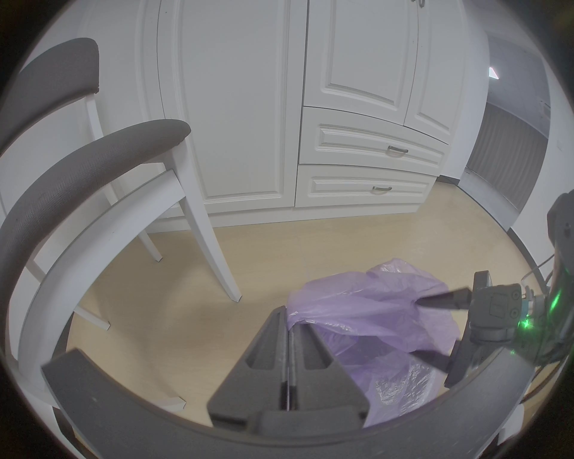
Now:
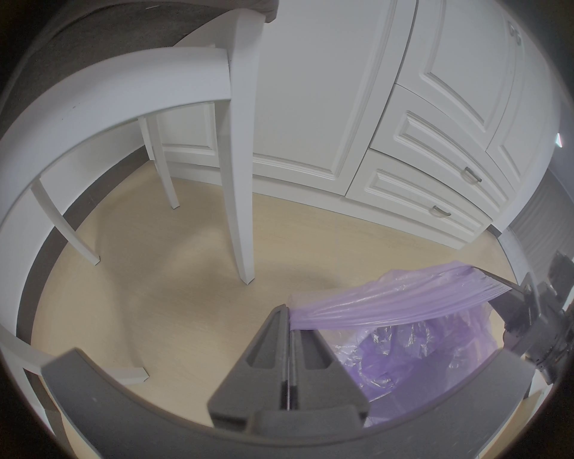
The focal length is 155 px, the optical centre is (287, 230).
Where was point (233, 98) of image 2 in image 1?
[186, 195]
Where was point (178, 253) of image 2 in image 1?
[175, 297]
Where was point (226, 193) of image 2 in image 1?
[200, 243]
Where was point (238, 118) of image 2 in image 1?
[193, 203]
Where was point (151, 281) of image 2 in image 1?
[161, 326]
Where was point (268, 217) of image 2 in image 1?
[238, 244]
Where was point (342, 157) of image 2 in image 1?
[280, 178]
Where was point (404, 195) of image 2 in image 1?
[342, 188]
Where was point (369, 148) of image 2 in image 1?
[299, 164]
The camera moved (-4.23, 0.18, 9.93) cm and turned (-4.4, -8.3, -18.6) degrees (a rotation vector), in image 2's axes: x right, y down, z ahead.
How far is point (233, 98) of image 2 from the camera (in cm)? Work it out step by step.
Same point in image 1: (186, 195)
Lens distortion: too large to triangulate
Depth ≈ 8.8 cm
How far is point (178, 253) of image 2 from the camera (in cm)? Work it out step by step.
Same point in image 1: (175, 297)
Lens distortion: too large to triangulate
Depth ≈ 36.1 cm
